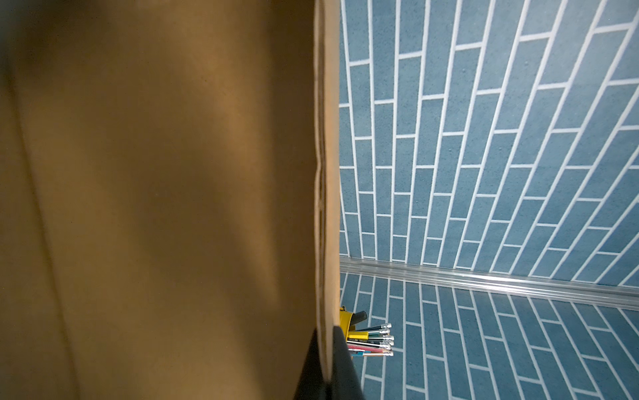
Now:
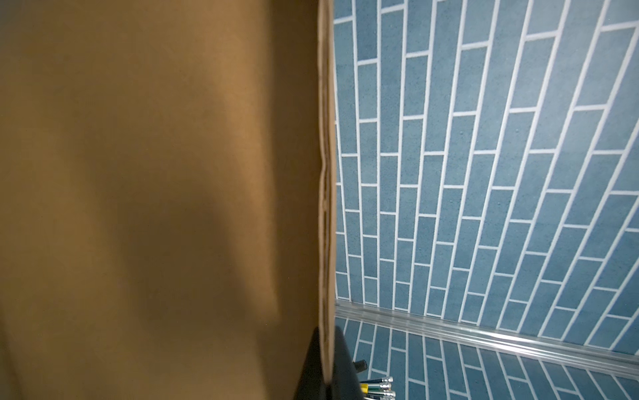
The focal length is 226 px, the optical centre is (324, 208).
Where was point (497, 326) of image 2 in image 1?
[490, 269]
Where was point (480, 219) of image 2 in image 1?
[480, 167]
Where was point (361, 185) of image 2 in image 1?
[355, 139]
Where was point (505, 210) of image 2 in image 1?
[506, 155]
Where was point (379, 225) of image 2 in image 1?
[375, 181]
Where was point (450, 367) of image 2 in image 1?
[444, 309]
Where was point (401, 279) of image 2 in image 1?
[398, 232]
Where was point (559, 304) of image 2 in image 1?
[552, 246]
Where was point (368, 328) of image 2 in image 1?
[367, 280]
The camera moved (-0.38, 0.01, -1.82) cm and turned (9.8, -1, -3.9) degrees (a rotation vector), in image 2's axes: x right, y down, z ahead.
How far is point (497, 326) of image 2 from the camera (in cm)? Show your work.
Same point in image 1: (490, 269)
Lens distortion: small, but non-square pixels can throw off triangulation
Estimated depth ≈ 55.5 cm
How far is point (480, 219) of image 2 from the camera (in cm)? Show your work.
Same point in image 1: (480, 167)
Lens distortion: small
With the camera's turn undone = (480, 167) rotated by (-9.8, 1, 3.9) degrees = (485, 217)
Disparity in x = 485 - 480 = 5 px, too small to triangulate
Estimated depth ≈ 45.6 cm
